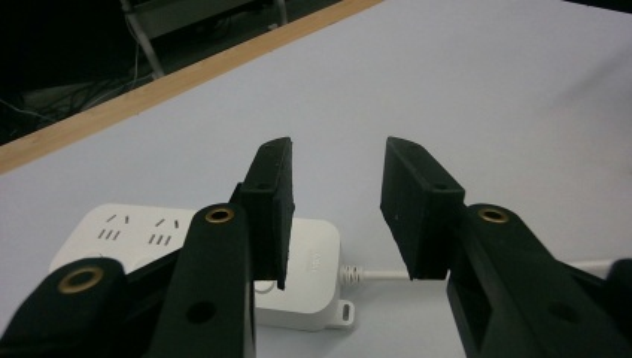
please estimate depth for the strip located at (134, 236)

23.9 cm

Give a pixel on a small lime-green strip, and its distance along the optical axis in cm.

No small lime-green strip visible

